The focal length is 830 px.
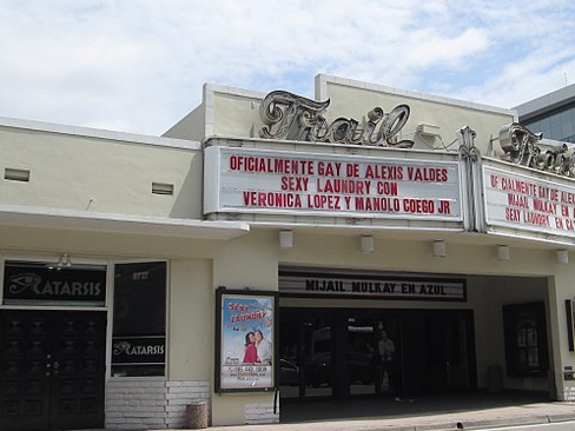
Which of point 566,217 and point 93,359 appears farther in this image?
point 566,217

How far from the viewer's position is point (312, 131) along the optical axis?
17554mm

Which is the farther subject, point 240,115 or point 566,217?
point 566,217

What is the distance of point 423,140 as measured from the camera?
19.7 metres

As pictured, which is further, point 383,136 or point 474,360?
point 474,360

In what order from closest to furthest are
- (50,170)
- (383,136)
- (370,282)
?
(50,170)
(383,136)
(370,282)

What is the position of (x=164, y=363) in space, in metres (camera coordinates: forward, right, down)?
(16.17, -2.35, 2.83)

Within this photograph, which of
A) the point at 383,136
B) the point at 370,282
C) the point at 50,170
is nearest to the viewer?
the point at 50,170

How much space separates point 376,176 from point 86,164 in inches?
233

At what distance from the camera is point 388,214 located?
17.4 meters

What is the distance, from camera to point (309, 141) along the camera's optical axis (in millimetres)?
17298

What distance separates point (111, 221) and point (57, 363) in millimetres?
3183

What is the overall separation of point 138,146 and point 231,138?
1810 millimetres

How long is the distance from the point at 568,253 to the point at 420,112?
5646mm

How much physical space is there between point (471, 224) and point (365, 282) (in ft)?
16.6

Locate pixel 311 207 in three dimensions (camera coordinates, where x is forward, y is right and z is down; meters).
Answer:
(16.91, 0.49, -0.16)

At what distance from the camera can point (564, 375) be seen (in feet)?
67.8

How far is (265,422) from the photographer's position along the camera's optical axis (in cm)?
1659

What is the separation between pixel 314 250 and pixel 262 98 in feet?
11.2

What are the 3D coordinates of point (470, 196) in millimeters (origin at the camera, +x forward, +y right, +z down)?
(18231, 4066, -430)

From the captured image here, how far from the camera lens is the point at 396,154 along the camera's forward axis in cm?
1768

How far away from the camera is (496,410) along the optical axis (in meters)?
18.5

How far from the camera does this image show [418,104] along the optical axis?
65.3ft
